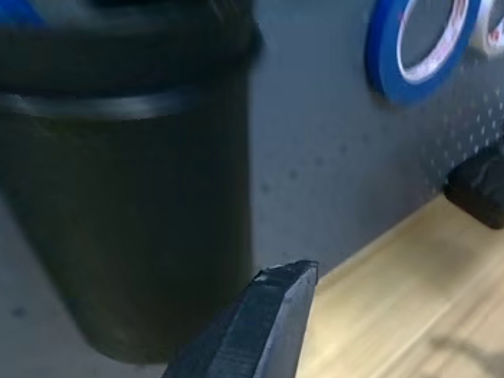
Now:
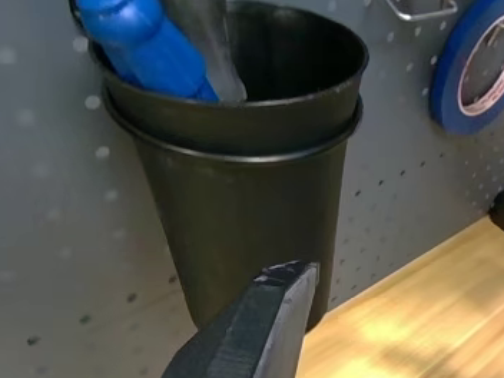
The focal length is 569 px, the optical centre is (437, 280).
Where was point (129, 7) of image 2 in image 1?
out of view
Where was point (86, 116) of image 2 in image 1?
out of view
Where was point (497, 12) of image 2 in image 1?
out of view
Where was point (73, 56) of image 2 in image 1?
out of view
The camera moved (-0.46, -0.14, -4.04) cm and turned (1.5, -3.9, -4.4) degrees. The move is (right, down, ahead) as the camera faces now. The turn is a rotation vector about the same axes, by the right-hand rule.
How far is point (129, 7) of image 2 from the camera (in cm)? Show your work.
In image 1: out of view, so can't triangulate
Depth by eye ≈ 13.1 cm
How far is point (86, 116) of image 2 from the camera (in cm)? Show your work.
In image 1: out of view, so can't triangulate
Depth by eye ≈ 21.4 cm
